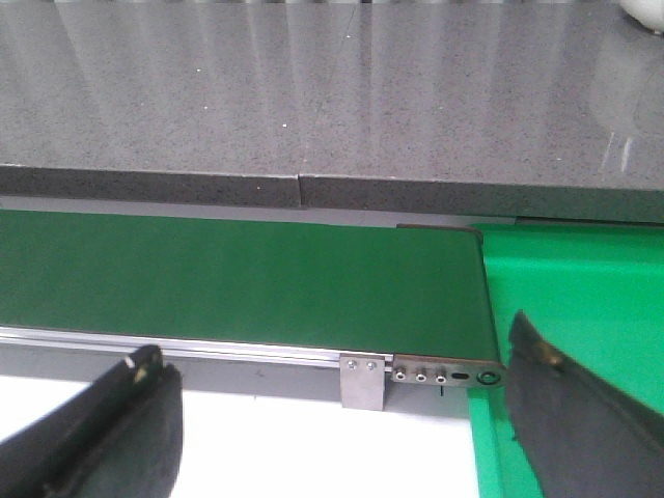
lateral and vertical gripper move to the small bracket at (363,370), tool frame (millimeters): 22 to the right, 158 down
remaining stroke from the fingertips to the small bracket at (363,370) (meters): 0.227
